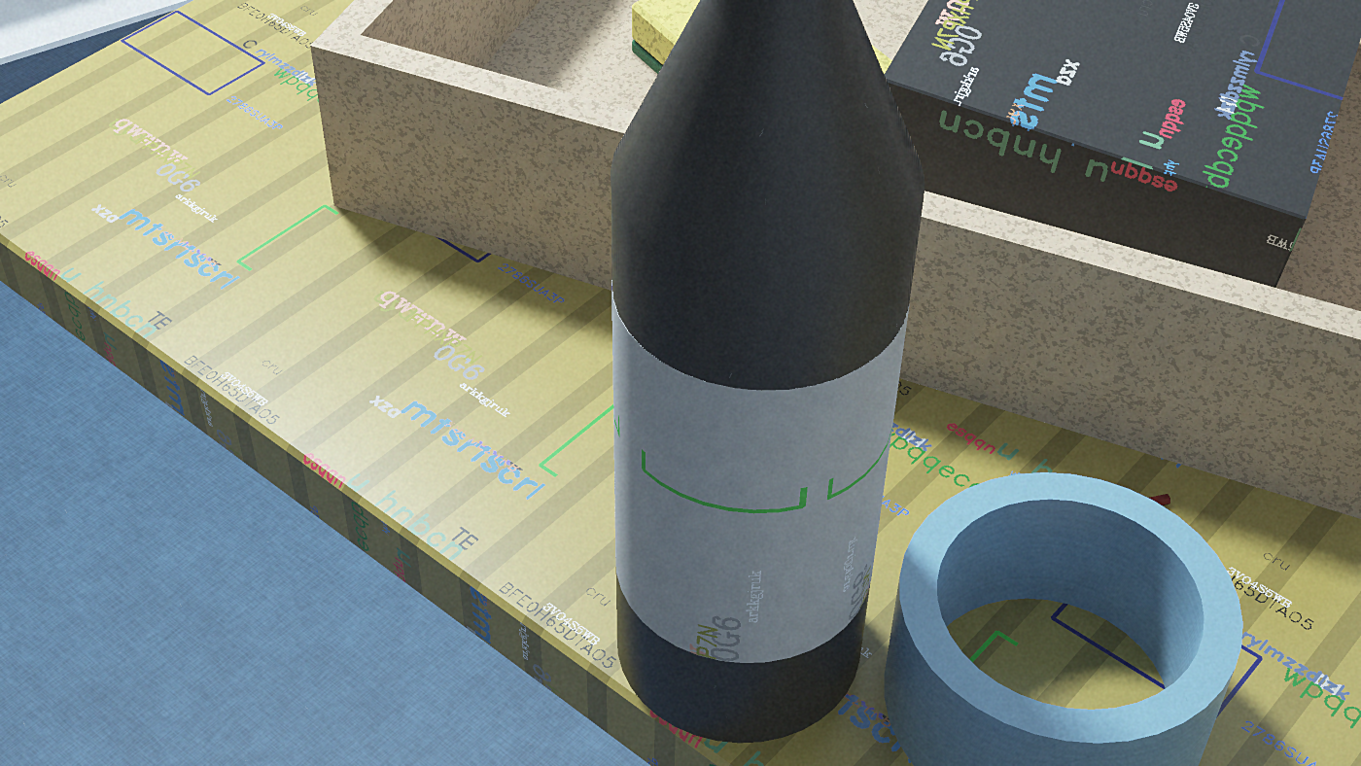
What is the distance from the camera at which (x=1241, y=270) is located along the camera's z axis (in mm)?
671

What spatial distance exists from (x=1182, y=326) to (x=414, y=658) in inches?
48.29

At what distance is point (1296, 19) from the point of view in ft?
2.381

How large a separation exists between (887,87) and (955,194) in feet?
0.879

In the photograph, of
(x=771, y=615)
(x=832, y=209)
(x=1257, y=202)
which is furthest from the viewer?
(x=1257, y=202)

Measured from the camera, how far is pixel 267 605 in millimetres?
1772

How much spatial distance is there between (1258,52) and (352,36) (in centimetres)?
33.6

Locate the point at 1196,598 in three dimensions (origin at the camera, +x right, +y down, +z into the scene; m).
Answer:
(0.149, 0.062, 0.547)

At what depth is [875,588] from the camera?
1.985ft

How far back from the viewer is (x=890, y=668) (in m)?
0.561

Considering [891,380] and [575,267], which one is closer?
[891,380]

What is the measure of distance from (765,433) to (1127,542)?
6.23 inches

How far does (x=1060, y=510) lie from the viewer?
572mm

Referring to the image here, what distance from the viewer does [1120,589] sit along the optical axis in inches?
23.02

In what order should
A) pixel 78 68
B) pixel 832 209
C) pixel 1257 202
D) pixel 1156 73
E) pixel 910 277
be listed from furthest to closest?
pixel 78 68, pixel 1156 73, pixel 1257 202, pixel 910 277, pixel 832 209

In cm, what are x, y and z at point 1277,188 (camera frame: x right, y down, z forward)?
(20.7, -6.8, 65.6)

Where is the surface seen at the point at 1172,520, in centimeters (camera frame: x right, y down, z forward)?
(14.7, 4.1, 56.4)

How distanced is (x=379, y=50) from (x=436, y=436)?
0.143 metres

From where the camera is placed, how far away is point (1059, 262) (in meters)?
0.608

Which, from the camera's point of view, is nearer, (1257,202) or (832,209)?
(832,209)

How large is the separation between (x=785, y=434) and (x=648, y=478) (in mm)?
47

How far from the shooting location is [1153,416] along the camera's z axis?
63.6 cm
